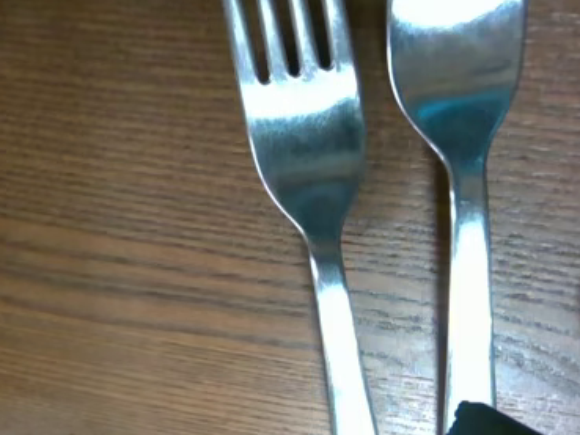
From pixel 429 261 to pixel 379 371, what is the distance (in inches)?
1.37

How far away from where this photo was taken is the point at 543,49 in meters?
0.115

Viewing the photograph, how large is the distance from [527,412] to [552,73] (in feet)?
0.287

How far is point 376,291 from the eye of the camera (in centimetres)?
13.6

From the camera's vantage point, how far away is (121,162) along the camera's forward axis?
0.126m

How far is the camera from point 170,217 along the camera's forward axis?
0.430ft

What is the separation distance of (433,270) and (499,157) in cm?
3.0

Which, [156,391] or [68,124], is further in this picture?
[156,391]

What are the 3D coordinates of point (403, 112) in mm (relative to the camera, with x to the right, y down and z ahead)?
(24, -23, 120)

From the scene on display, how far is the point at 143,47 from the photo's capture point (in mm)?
117

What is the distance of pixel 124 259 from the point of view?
0.136m

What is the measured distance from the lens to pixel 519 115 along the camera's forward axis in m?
0.120

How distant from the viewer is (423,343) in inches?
5.51

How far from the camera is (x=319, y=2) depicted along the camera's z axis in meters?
0.113

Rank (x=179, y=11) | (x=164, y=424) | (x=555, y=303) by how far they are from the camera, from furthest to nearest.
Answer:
(x=164, y=424) → (x=555, y=303) → (x=179, y=11)

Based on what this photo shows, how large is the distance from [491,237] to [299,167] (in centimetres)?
4.8

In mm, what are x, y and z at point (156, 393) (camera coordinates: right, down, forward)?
(-41, 54, 151)

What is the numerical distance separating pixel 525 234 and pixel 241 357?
0.078 m

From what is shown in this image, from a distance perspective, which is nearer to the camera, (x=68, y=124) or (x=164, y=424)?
(x=68, y=124)

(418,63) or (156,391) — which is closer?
(418,63)

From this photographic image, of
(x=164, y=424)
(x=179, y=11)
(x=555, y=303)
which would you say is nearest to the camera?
(x=179, y=11)

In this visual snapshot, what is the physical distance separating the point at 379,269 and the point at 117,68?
8.1 centimetres

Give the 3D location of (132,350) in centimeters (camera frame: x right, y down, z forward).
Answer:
(-4.7, 4.0, 14.6)
